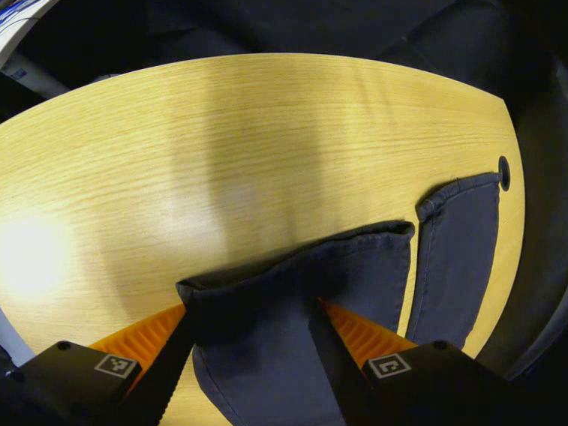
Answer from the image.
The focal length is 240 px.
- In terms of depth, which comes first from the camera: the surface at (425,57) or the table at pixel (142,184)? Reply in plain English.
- Between the surface at (425,57) and the table at pixel (142,184), the one closer to the camera is the table at pixel (142,184).
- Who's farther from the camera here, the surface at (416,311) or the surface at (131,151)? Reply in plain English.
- Of the two, the surface at (416,311) and the surface at (131,151), the farther is the surface at (416,311).
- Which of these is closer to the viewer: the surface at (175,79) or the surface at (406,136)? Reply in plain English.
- In the comparison between the surface at (175,79) and the surface at (406,136), the closer to the camera is the surface at (175,79).
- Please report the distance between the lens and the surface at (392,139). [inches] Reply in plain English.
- From where the picture was taken, the surface at (392,139) is about 6 inches away.
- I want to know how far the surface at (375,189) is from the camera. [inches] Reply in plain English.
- The depth of the surface at (375,189) is 6 inches.
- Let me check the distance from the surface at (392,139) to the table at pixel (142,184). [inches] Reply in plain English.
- The distance separating the surface at (392,139) and the table at pixel (142,184) is roughly 6 inches.
